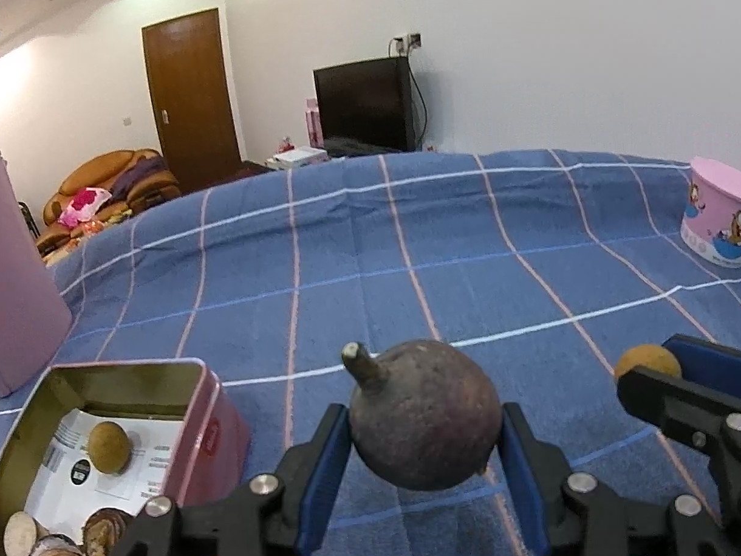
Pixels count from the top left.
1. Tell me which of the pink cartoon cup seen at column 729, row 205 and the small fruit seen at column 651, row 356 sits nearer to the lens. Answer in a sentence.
The small fruit sits closer.
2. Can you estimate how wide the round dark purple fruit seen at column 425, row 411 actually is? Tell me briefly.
Around 1.7 in across.
